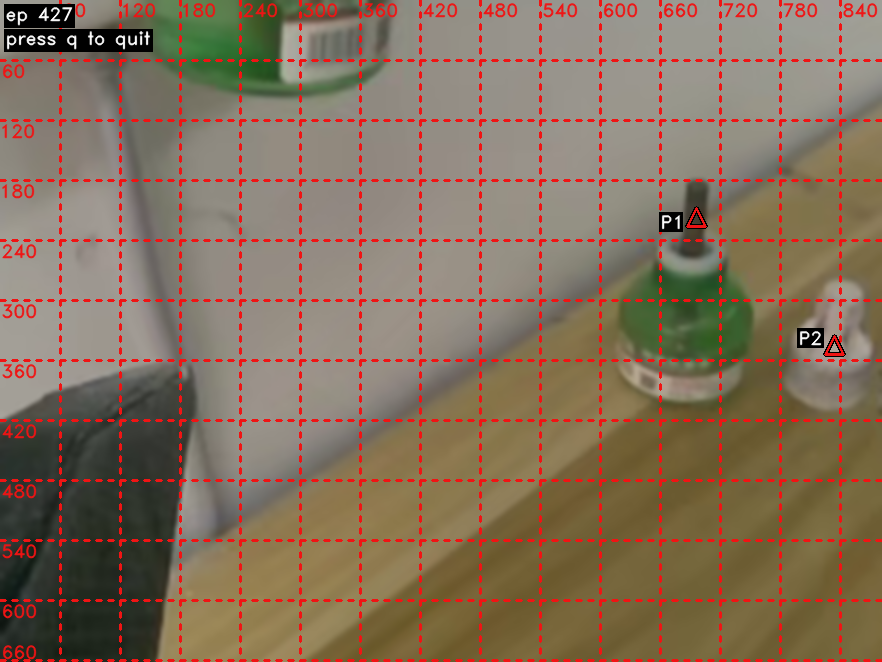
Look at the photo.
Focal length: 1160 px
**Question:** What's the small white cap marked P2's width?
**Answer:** 2.6 cm

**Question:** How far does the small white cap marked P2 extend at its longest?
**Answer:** 4.2 cm

